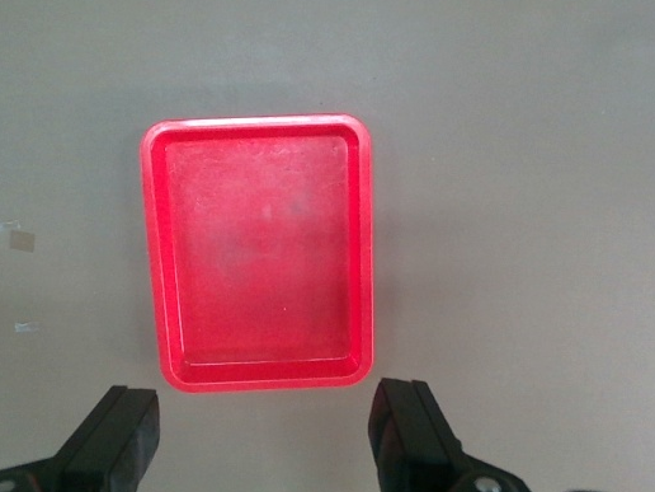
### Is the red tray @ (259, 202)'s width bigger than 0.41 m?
No

